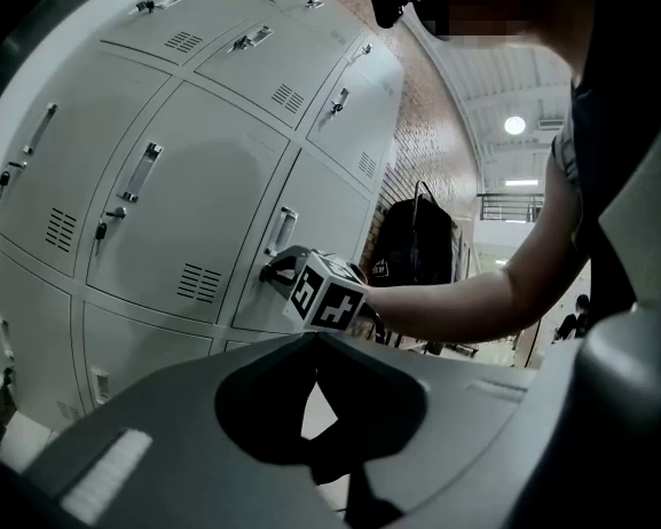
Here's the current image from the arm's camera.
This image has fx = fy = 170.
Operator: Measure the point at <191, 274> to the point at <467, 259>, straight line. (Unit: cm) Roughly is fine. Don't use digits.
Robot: two hundred eighteen centimetres
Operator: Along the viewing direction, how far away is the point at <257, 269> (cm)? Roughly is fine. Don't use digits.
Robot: thirty-three centimetres
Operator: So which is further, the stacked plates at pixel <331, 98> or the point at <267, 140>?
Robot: stacked plates not found
